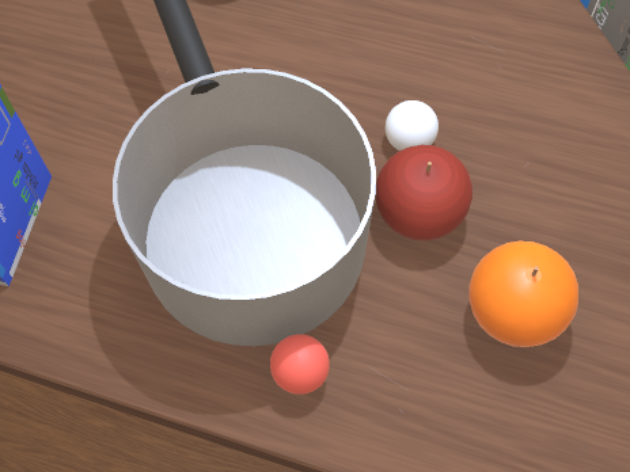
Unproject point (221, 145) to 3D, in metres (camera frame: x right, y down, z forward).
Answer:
(-0.071, -0.069, 0.680)

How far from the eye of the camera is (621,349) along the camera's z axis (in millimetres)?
619

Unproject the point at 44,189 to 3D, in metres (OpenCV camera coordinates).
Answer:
(-0.207, -0.036, 0.671)

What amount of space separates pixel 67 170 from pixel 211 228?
5.00 inches

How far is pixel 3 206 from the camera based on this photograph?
1.995 ft

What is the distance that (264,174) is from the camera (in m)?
0.676

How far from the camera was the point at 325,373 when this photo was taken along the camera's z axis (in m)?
0.586

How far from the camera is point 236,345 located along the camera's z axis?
62.2cm

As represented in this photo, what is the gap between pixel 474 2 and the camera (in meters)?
0.750

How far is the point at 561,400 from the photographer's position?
60.4 centimetres

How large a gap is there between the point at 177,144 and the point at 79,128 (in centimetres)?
10.4

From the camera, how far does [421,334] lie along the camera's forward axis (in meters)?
0.625

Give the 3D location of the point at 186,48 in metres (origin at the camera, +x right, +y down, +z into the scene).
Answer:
(-0.089, -0.130, 0.611)

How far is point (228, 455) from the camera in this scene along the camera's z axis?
1381 mm
